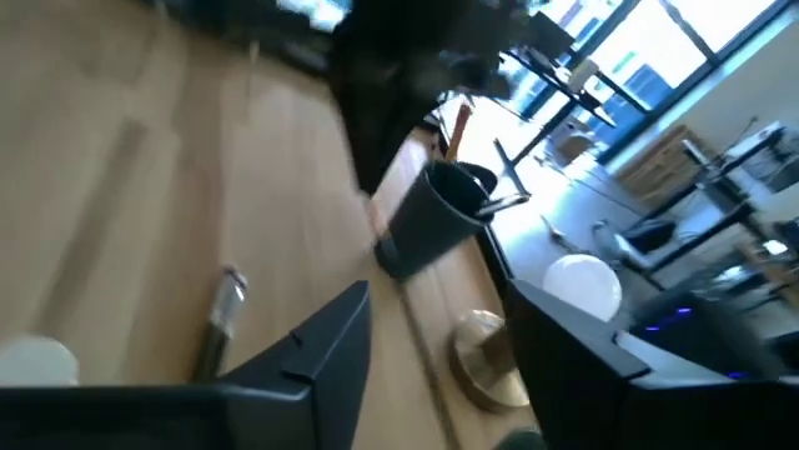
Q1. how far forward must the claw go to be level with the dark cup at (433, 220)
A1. Roughly 233mm.

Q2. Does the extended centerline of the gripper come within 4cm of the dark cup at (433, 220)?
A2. No.

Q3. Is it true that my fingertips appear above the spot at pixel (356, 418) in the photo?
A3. Yes.

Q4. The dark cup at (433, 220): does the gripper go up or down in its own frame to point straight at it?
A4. Down.

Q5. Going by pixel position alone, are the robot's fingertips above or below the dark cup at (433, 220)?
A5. Below.

